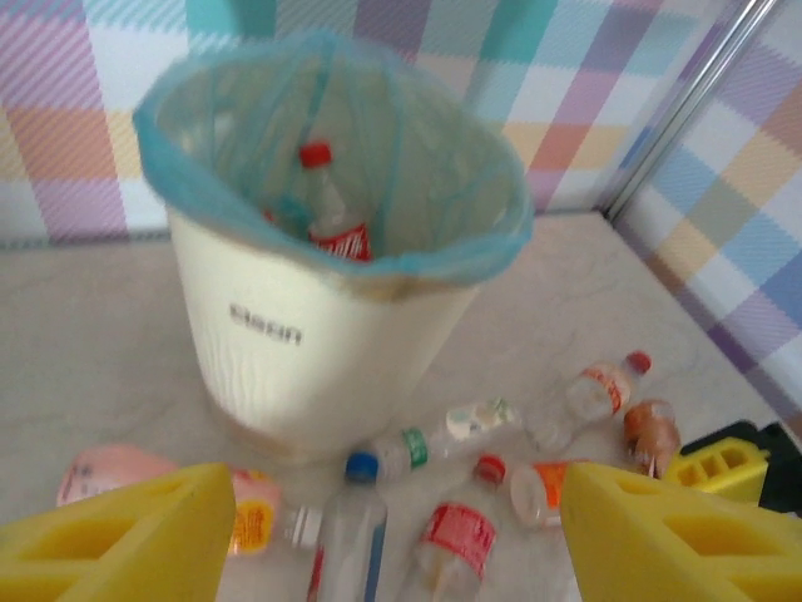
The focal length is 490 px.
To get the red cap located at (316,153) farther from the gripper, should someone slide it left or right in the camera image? left
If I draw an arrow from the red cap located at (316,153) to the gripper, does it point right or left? right
